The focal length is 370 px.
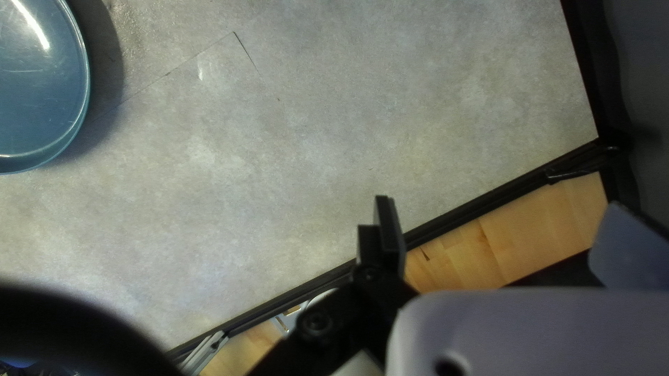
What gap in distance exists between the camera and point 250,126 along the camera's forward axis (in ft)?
1.340

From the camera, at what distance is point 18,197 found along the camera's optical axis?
0.430 meters

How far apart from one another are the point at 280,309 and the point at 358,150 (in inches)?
9.38

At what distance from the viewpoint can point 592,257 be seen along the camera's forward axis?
0.147m

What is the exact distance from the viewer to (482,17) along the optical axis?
37.6 cm

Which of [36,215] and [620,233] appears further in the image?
[36,215]

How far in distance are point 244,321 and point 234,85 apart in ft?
1.030

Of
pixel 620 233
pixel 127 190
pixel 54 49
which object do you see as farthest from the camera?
pixel 127 190

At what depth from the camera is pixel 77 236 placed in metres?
0.452

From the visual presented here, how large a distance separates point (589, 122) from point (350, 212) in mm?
294

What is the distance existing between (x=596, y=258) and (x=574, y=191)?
372 millimetres

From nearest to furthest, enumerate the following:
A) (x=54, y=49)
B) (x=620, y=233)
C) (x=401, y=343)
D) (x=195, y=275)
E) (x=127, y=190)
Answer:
1. (x=401, y=343)
2. (x=620, y=233)
3. (x=54, y=49)
4. (x=127, y=190)
5. (x=195, y=275)

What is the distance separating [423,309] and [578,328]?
28 millimetres

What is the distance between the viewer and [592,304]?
0.074 metres

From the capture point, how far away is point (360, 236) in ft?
0.429

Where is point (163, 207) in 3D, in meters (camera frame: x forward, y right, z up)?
(0.441, -0.200, -0.027)

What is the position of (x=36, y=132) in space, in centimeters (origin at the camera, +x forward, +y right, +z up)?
(40.2, -32.0, 5.7)

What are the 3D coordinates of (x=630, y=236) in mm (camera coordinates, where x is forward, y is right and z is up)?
(128, 104, -18)

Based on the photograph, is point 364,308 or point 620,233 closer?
point 364,308

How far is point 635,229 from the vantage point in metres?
0.126

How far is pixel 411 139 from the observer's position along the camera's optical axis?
42.1cm

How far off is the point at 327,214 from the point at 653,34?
0.360m

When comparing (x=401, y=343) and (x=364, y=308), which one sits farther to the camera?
(x=364, y=308)
